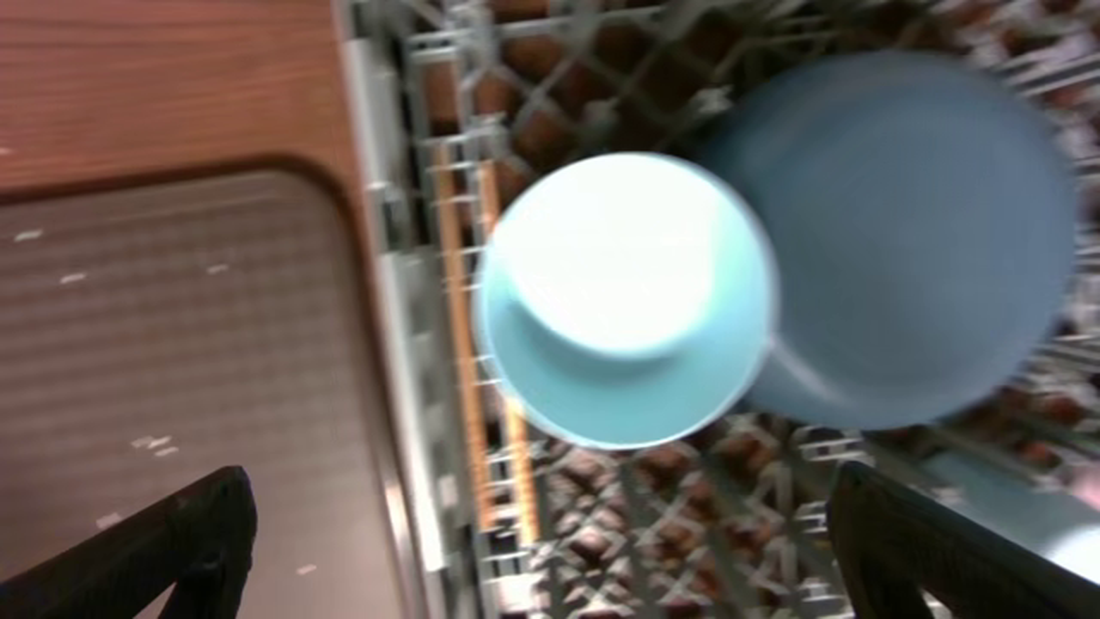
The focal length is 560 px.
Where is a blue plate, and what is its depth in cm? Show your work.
Pixel: (928, 243)
Endpoints: (863, 54), (939, 417)
Apparent size = √((939 − 863)² + (417 − 54)²) = 371 px
Physical size ≈ 17.7 cm
Distance = focal length × physical size / apparent size = 560 × 17.7 / 371 = 26.7 cm
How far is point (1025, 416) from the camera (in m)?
0.35
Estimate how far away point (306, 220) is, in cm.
34.9
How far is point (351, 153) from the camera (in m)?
0.35
